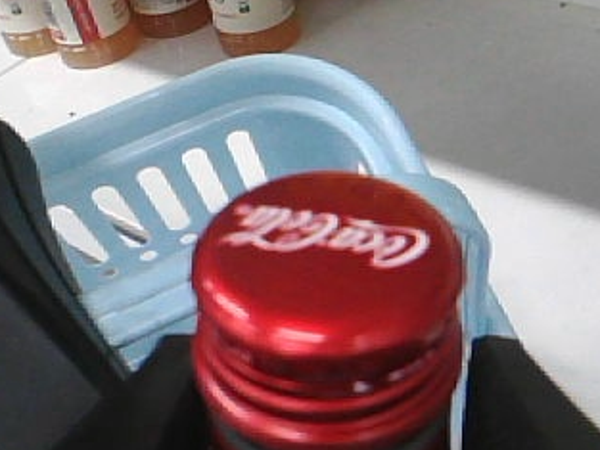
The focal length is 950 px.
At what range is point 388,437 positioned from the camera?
0.09 m

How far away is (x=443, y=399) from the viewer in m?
0.10

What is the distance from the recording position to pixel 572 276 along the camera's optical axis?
0.48 meters

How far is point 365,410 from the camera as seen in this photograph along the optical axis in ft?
0.30

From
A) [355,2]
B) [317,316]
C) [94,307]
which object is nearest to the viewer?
[317,316]

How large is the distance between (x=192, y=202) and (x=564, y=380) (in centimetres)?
19.0

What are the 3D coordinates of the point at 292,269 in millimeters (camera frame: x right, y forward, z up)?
(-1, 91, -4)

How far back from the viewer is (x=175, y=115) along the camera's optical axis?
0.33 metres

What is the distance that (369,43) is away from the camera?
0.72 metres

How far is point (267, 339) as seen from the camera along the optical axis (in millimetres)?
86

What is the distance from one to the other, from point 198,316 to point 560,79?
0.57 metres

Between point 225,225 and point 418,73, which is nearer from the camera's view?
point 225,225

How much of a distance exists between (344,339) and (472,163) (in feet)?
1.64

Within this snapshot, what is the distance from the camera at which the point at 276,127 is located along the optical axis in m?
0.33

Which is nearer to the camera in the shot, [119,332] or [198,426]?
[198,426]

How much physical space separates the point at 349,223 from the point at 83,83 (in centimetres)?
69.2

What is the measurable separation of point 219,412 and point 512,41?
620 millimetres

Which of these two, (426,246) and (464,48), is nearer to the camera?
(426,246)

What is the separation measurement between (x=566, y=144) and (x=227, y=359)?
50.9 cm

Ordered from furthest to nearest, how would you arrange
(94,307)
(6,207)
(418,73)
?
(418,73)
(94,307)
(6,207)

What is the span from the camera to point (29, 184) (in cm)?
18.2

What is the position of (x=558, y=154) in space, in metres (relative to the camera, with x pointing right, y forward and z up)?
(0.157, 0.562, 0.043)

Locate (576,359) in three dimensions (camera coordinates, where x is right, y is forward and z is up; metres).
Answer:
(0.129, 0.440, -0.063)
